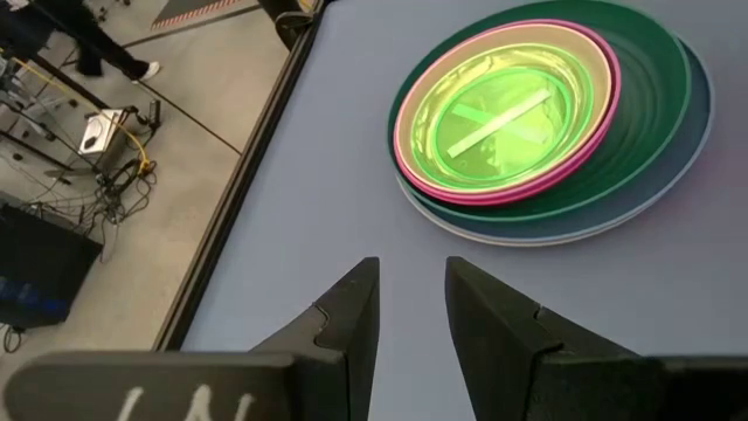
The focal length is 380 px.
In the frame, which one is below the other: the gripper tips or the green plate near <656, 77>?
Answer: the gripper tips
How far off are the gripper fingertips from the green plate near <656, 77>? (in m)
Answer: approximately 0.308 m
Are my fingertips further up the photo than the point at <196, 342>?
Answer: yes
